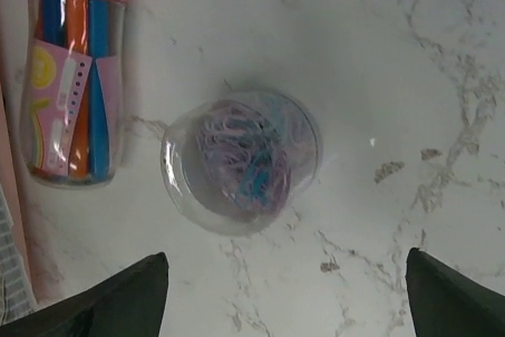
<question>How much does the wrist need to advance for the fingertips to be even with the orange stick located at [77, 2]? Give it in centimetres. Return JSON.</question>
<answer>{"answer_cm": 11.3}</answer>
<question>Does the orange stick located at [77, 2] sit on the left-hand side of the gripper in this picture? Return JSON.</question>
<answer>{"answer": true}</answer>
